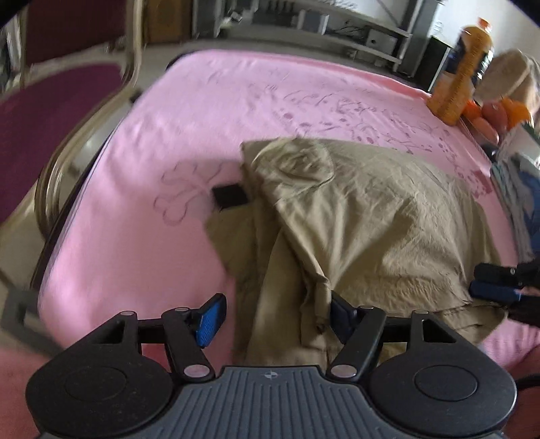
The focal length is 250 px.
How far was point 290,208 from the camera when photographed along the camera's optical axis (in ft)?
0.474

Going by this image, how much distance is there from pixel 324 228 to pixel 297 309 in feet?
0.162

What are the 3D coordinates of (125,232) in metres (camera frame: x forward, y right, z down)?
(0.175, -0.118, -0.004)

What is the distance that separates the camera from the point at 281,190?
15.0 cm

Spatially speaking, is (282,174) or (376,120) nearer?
(282,174)

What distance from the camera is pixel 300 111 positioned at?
307mm

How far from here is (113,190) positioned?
196mm

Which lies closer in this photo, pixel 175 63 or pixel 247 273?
pixel 247 273

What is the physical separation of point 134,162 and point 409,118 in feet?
1.475

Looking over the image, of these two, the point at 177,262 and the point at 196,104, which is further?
the point at 196,104

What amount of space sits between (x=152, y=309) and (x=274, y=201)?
107mm

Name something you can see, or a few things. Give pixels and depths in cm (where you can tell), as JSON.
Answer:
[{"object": "maroon chair", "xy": [50, 101]}, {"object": "khaki garment", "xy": [364, 216], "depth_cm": 15.4}, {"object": "pink cloth", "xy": [142, 189], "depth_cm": 19.9}, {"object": "orange juice bottle", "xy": [462, 74]}, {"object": "black label", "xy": [231, 196], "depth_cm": 20.0}]

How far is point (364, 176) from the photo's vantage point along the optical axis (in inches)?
6.60

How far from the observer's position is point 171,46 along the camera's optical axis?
1.591 meters

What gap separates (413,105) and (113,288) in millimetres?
590

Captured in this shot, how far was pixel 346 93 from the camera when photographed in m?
0.374

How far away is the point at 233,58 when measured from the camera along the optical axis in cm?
39.3

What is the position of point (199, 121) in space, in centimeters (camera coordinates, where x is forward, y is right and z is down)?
(26.4, -8.6, -13.8)
